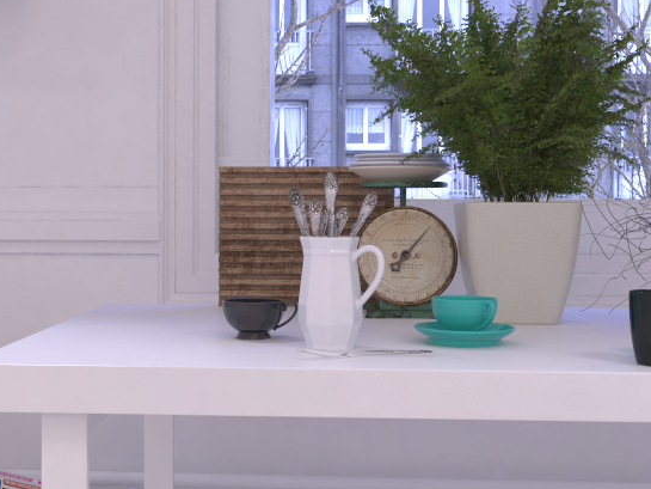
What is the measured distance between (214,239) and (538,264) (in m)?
0.78

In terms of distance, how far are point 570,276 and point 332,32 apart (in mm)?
4060

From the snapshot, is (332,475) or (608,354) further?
(332,475)

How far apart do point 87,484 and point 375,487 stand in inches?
39.3

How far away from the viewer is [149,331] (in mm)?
1396

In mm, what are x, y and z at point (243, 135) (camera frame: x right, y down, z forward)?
(-167, -219, 2125)

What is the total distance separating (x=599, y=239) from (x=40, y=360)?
133 centimetres

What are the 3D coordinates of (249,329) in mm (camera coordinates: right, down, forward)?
(-95, 105, 1311)

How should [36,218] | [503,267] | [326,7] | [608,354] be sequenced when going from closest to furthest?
[608,354] < [503,267] < [36,218] < [326,7]

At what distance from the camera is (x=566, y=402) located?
1.09m

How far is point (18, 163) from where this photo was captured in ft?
6.86

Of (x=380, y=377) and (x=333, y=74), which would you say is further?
(x=333, y=74)

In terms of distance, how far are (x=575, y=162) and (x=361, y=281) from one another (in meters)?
0.36

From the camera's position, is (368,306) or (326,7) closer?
(368,306)

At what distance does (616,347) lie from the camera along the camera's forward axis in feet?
4.22

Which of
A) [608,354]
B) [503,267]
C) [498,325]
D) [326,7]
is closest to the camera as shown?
[608,354]

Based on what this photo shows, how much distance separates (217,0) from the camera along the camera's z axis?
6.94 feet

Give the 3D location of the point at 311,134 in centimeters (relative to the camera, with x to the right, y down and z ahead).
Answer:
(-8, -56, 542)

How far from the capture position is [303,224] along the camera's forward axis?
1257mm

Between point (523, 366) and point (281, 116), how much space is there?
4.39 metres

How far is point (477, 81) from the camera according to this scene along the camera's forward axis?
1.46 metres

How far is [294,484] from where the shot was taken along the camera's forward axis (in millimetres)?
2042

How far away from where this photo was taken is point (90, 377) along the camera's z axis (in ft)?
3.56
